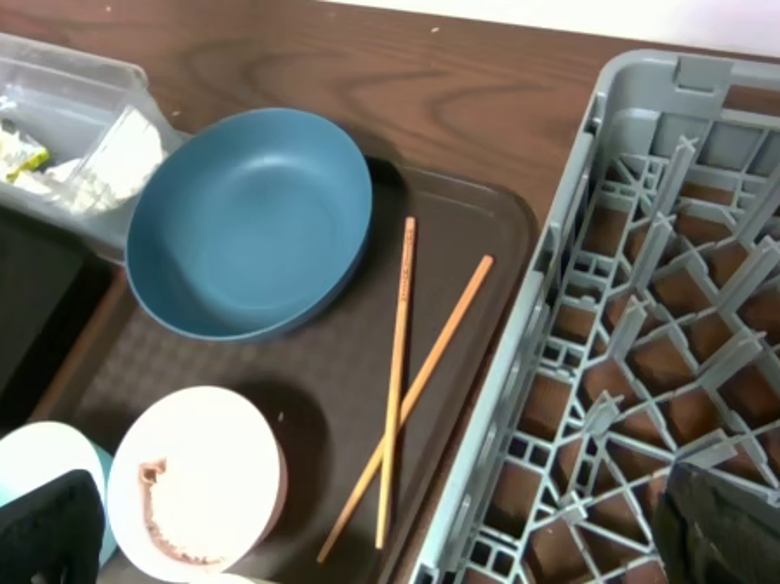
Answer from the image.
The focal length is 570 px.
**Right or left: which direction should I push the white bowl at (204, 426) to widen its gap from the photo's centre line?**
left

**What sign is the small light blue bowl at (249, 226)'s horizontal offset from centre if rightward counts as positive, negative or positive?**
negative

**Does the small light blue bowl at (249, 226) come before or after the image centre in a right-to-left scan?**
after

